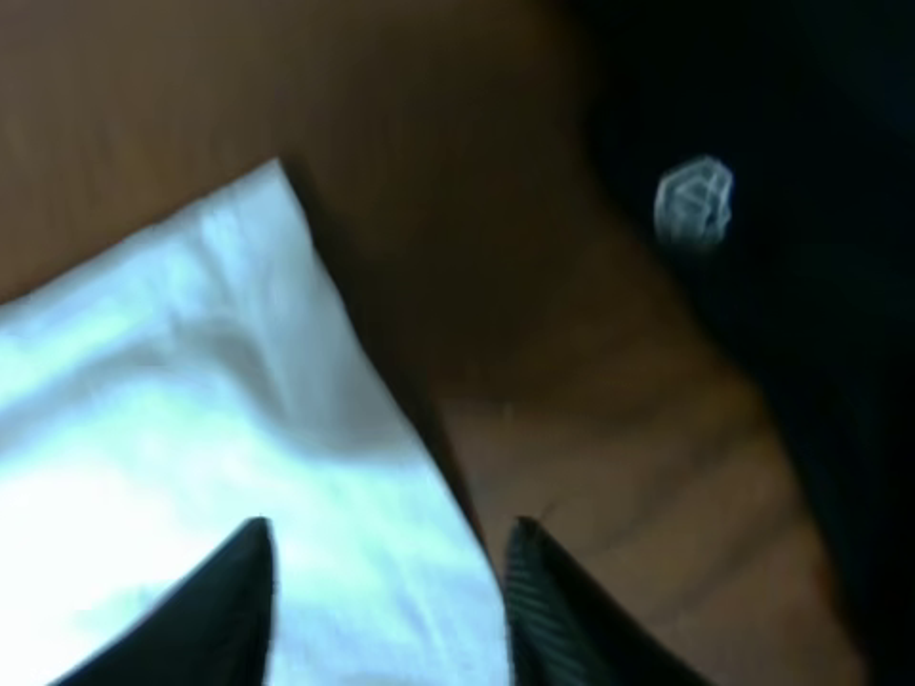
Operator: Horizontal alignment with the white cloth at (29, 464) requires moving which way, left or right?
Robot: left
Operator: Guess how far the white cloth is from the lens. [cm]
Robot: 16.2 centimetres
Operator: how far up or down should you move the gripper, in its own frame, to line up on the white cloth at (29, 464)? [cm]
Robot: down: 2.6 centimetres
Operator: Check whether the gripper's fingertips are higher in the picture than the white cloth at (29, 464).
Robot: no
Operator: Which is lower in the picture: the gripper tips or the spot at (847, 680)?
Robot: the spot at (847, 680)
